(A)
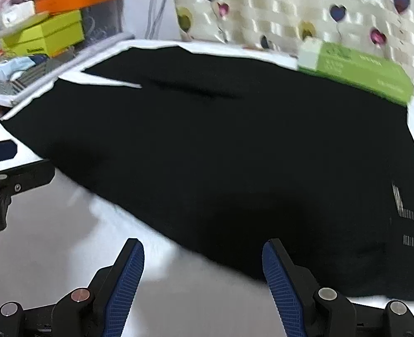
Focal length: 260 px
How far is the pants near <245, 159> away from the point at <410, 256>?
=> ~179 mm
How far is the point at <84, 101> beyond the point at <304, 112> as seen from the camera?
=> ~50 mm
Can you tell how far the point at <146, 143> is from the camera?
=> ~270 mm
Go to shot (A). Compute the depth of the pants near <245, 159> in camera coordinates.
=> ~245 mm
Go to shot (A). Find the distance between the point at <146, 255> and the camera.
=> ~186 mm
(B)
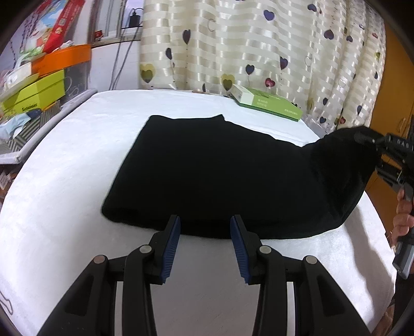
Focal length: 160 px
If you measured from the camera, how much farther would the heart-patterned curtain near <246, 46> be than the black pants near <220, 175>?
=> ~243 mm
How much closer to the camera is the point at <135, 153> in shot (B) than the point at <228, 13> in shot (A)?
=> 397 mm
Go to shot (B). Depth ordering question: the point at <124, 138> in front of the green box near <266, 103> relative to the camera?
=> Yes
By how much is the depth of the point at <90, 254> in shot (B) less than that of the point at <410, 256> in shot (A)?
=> 51 mm
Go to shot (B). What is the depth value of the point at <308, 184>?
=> ~203 mm
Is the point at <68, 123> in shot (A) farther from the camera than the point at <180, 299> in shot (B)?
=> Yes
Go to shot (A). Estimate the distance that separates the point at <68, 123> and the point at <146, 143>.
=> ~141 mm
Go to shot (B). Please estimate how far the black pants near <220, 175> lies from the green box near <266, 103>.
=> ~380 mm
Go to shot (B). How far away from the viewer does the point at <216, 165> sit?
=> ~200 mm
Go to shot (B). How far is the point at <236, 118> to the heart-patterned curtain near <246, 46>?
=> ~369 mm
